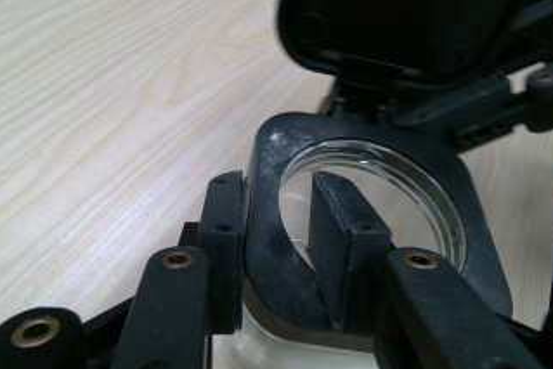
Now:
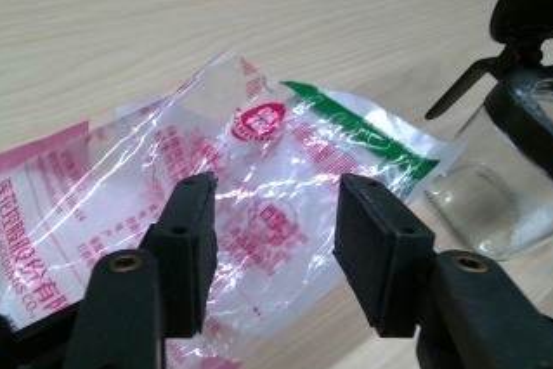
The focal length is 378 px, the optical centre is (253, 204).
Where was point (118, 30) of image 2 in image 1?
out of view
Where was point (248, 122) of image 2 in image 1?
out of view
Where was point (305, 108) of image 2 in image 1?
out of view
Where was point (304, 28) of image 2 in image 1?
out of view
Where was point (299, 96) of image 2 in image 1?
out of view
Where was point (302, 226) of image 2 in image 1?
out of view
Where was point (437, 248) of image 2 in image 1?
out of view
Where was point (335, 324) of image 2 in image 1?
out of view
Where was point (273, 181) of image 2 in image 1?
out of view
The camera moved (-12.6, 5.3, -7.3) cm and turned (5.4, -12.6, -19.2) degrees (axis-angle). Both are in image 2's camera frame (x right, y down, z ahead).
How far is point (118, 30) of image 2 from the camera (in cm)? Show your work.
Match in image 1: out of view, so can't triangulate
Depth: about 29.0 cm
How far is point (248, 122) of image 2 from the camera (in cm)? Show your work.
Match in image 1: out of view, so can't triangulate
Depth: about 18.1 cm
